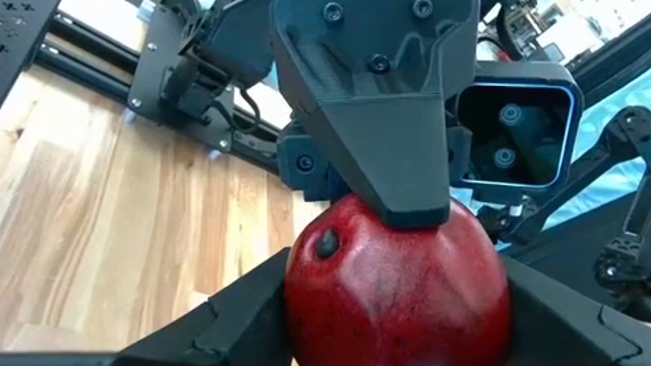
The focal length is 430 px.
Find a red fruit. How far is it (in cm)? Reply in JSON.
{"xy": [397, 308], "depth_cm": 7.6}
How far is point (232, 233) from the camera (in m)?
0.498
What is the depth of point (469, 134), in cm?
16.5
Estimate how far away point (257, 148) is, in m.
0.572
